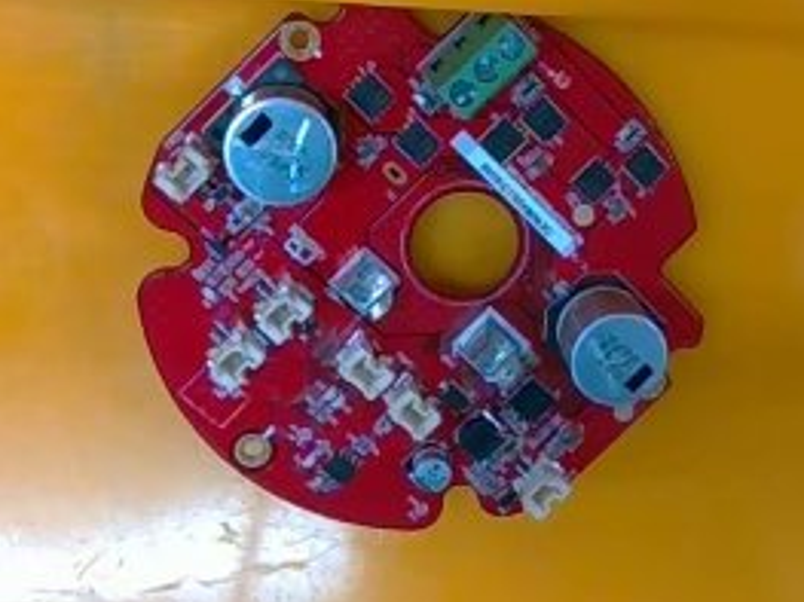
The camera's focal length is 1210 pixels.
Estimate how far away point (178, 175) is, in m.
0.185
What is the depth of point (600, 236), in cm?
20.5
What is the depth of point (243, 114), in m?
0.173
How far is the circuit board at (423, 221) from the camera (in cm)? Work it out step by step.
Real size ≈ 8.6 cm
Edge pixels: (407, 528), (434, 37)
Apparent size = √((434 - 407)² + (528 - 37)²) = 492 px
Depth = focal length × real size / apparent size = 1210 × 8.6 / 492 = 21.2 cm
